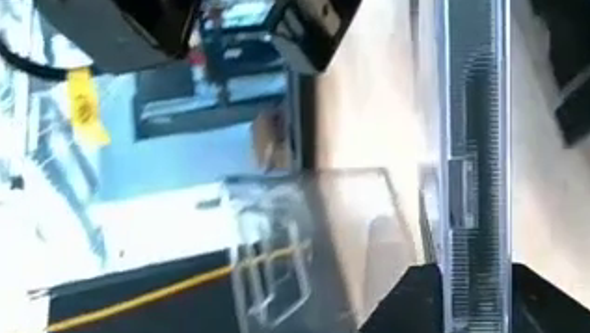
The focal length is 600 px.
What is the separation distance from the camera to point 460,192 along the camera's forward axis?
0.078m

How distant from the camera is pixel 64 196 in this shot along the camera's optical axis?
3.941 meters

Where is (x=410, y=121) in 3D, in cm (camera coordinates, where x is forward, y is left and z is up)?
(32.7, -6.4, 2.5)

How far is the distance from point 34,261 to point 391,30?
12.418ft

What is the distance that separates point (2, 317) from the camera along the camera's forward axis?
11.715ft

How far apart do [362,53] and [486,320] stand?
1.128 ft

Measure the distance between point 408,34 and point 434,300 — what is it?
0.236 metres

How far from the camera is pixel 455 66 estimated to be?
2.97 inches

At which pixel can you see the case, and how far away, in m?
[469, 75], 0.075 m

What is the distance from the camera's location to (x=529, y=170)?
0.629ft

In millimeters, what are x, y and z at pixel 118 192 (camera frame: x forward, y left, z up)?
(4033, 1075, -165)

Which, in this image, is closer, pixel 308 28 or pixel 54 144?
pixel 308 28

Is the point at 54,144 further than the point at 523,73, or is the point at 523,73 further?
the point at 54,144

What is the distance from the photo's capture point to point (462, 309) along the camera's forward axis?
8.0 centimetres

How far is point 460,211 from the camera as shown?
7.8 cm

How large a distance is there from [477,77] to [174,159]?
410.4cm

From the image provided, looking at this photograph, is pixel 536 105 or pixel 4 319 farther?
pixel 4 319

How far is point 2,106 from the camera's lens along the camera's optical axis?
157.01 inches
